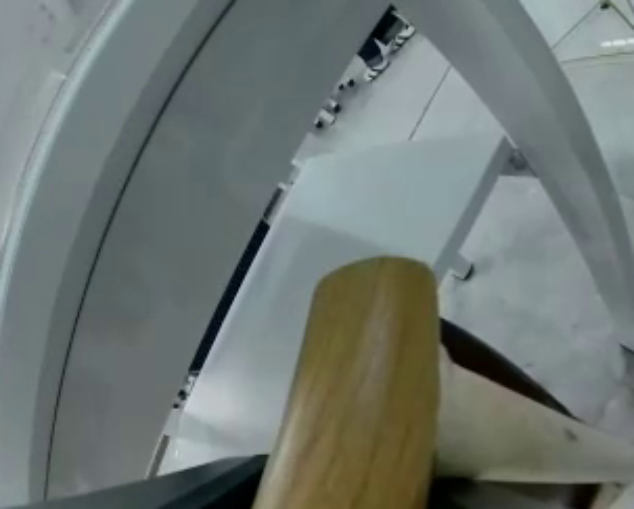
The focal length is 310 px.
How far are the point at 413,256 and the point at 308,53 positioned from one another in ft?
0.56

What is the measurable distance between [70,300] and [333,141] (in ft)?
8.10

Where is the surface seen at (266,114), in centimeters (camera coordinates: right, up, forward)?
(-1.8, 5.0, 11.0)

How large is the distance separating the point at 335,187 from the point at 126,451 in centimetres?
38.5

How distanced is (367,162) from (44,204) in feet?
1.18

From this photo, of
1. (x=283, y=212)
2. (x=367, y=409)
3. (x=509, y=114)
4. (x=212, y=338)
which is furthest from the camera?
(x=212, y=338)

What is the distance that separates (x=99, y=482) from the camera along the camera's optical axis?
0.355ft

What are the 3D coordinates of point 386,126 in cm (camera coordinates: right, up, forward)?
(38.9, 74.0, 178.3)

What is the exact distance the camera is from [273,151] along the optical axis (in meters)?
0.12

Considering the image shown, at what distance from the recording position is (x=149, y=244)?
0.320 ft

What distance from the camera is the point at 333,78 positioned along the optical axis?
0.400 ft

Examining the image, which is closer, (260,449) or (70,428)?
(70,428)

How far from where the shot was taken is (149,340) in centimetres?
10.8

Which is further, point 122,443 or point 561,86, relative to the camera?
point 561,86

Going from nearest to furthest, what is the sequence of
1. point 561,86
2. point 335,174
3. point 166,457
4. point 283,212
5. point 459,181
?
1. point 561,86
2. point 459,181
3. point 335,174
4. point 283,212
5. point 166,457

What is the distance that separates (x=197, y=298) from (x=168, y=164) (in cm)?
5.1

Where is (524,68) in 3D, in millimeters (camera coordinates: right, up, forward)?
(115, 111, 153)

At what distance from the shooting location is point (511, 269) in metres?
0.75

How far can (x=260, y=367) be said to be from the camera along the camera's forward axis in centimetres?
38.5

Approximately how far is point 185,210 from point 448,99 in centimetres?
159.1

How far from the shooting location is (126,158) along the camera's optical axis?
0.08 meters

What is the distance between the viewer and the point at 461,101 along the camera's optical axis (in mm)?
1278

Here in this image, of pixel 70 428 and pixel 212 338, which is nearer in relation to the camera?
pixel 70 428
